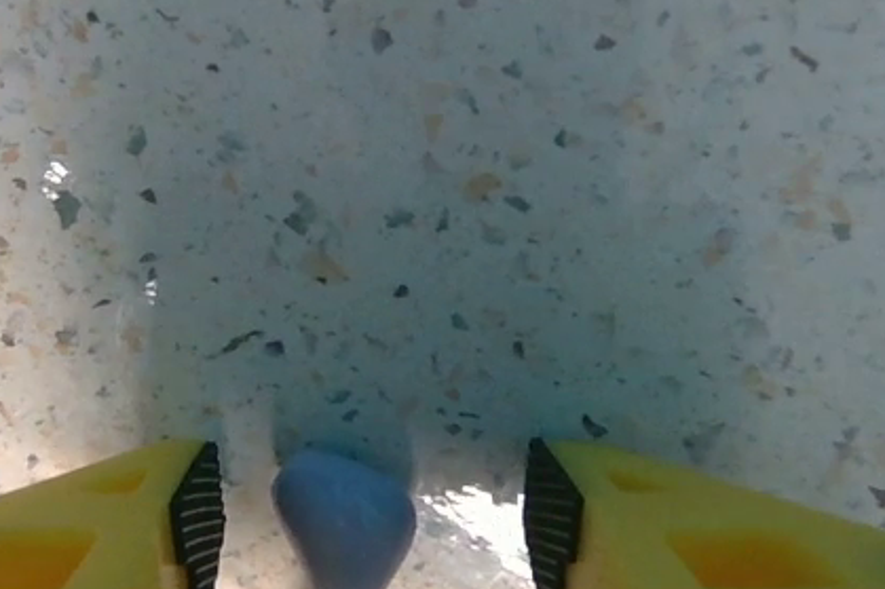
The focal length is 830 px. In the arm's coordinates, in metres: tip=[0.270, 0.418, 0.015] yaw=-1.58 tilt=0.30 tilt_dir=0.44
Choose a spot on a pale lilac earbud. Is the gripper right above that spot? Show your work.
Pale lilac earbud: pixel (341, 520)
Spot straight below the gripper: (372, 480)
Gap right in the picture ≈ -0.002 m
Gap up in the picture ≈ -0.001 m
Picture right, in the arm's axes = (cos(yaw), sin(yaw)) = (cos(-1.58), sin(-1.58)) = (-0.009, -1.000)
Picture up, in the arm's axes = (-sin(yaw), cos(yaw)) = (1.000, -0.009)
Move = gap right × picture right + gap up × picture up = -0.002 × (-0.009, -1.000) + (-0.001) × (1.000, -0.009) = (-0.001, 0.002) m
Target = tip + move = (0.270, 0.418) + (-0.001, 0.002) = (0.269, 0.420) m
Distance to move = √((-0.001)² + 0.002²) = 0.002 m
Lined up (within 0.02 m)? 0.002 < 0.02, so yes
